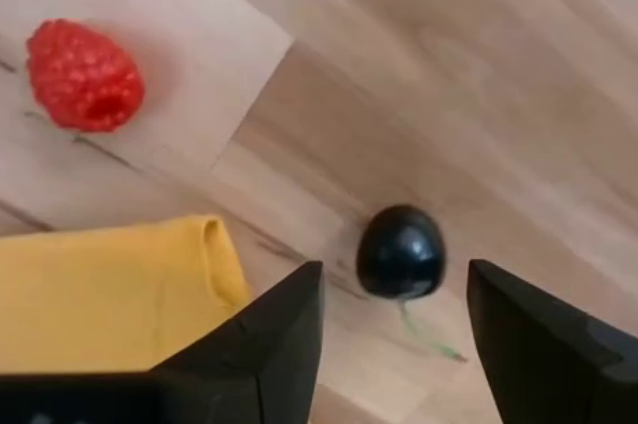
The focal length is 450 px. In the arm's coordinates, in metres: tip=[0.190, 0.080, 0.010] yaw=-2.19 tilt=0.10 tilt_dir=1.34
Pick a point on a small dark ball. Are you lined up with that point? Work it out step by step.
Small dark ball: pixel (401, 251)
Where the gripper would land: (402, 254)
Offset right in the image ≈ -0.001 m
Offset up in the image ≈ 0.001 m
Image right, in the arm's axes = (cos(yaw), sin(yaw)) = (cos(-2.19), sin(-2.19)) = (-0.580, -0.814)
Image up, in the arm's axes = (-sin(yaw), cos(yaw)) = (0.814, -0.580)
Move = offset right × image right + offset up × image up = -0.001 × (-0.580, -0.814) + 0.001 × (0.814, -0.580) = (0.001, 0.000) m
New position = tip + move = (0.190, 0.080) + (0.001, 0.000) = (0.191, 0.080) m
Distance to move = √(0.001² + 0.000²) = 0.001 m
Lined up (within 0.02 m)? 0.001 < 0.02, so yes
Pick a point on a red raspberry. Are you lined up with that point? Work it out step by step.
Red raspberry: pixel (88, 83)
Where the gripper would land: (402, 254)
Offset right in the image ≈ -0.071 m
Offset up in the image ≈ 0.046 m
Image right, in the arm's axes = (cos(yaw), sin(yaw)) = (cos(-2.19), sin(-2.19)) = (-0.580, -0.814)
Image up, in the arm's axes = (-sin(yaw), cos(yaw)) = (0.814, -0.580)
Move = offset right × image right + offset up × image up = -0.071 × (-0.580, -0.814) + 0.046 × (0.814, -0.580) = (0.079, 0.031) m
New position = tip + move = (0.190, 0.080) + (0.079, 0.031) = (0.269, 0.111) m
Distance to move = √(0.079² + 0.031²) = 0.085 m
Lined up (within 0.02 m)? 0.085 ≥ 0.02, so no
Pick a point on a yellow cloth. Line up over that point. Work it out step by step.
Yellow cloth: pixel (81, 302)
Where the gripper would land: (402, 254)
Offset right in the image ≈ -0.090 m
Offset up in the image ≈ -0.015 m
Image right, in the arm's axes = (cos(yaw), sin(yaw)) = (cos(-2.19), sin(-2.19)) = (-0.580, -0.814)
Image up, in the arm's axes = (-sin(yaw), cos(yaw)) = (0.814, -0.580)
Move = offset right × image right + offset up × image up = -0.090 × (-0.580, -0.814) + (-0.015) × (0.814, -0.580) = (0.040, 0.082) m
New position = tip + move = (0.190, 0.080) + (0.040, 0.082) = (0.230, 0.162) m
Distance to move = √(0.040² + 0.082²) = 0.091 m
Lined up before moving (within 0.02 m)? 0.091 ≥ 0.02, so no
